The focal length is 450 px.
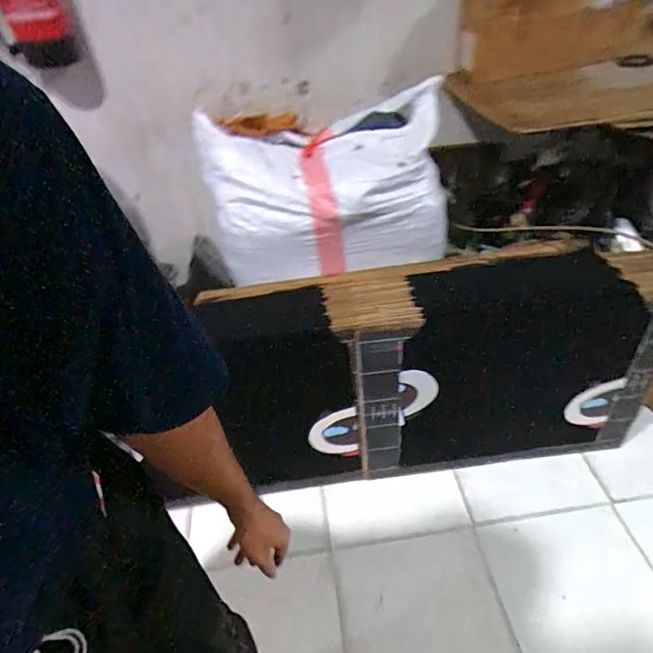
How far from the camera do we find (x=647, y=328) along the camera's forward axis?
3.583ft

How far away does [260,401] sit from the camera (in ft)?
4.07

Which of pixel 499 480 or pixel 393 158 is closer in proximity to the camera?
pixel 393 158

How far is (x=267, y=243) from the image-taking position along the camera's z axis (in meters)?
1.09

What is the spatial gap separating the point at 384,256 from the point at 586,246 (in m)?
0.74

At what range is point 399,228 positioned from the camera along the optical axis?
107.7 centimetres

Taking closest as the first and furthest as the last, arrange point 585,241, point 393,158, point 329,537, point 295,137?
point 393,158 < point 295,137 < point 329,537 < point 585,241

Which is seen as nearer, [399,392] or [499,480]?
[399,392]

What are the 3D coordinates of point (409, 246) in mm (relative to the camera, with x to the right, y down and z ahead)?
(206, -198, 1109)

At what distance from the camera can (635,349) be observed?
1135 millimetres

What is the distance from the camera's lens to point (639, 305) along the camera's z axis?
1.07 meters

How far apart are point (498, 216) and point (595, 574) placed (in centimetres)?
133.2

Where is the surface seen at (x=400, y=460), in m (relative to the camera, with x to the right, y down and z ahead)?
(0.230, 0.419, 1.395)

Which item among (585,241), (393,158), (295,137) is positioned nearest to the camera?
(393,158)

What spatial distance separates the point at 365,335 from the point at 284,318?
0.20 m

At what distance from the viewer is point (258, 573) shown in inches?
47.46

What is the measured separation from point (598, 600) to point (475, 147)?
1462 mm

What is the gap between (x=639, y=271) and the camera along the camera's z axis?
109.0 cm

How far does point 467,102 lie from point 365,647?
1.59 m

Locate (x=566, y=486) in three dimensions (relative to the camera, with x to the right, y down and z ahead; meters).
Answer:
(0.697, 0.467, 1.303)

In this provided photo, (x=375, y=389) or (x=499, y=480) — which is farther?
(x=499, y=480)

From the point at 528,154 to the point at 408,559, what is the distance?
1.33 m

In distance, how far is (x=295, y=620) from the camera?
3.766 ft
